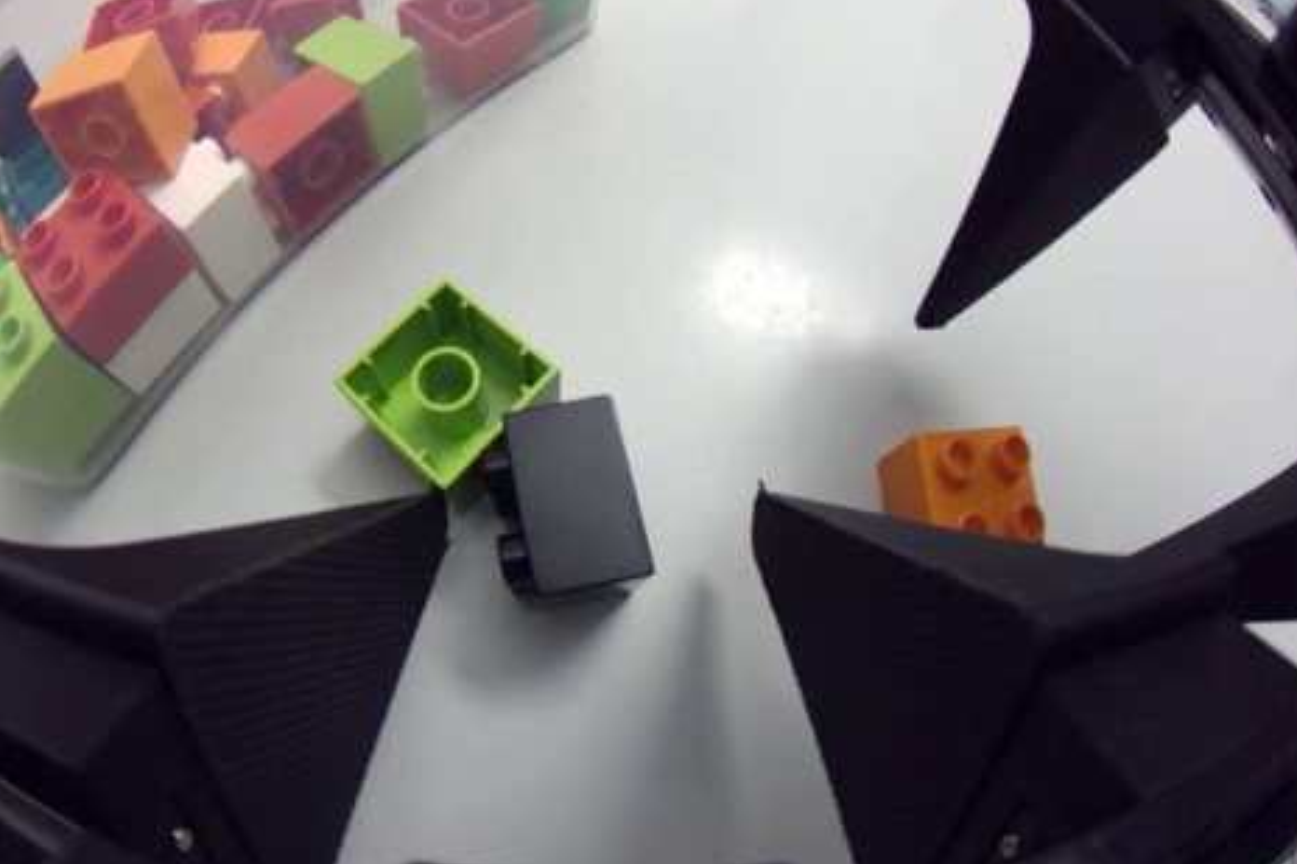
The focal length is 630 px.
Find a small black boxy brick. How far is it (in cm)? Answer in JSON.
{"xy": [568, 496], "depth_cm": 9.8}
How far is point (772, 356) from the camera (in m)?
0.148
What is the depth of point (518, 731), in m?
0.106
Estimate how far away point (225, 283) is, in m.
0.132
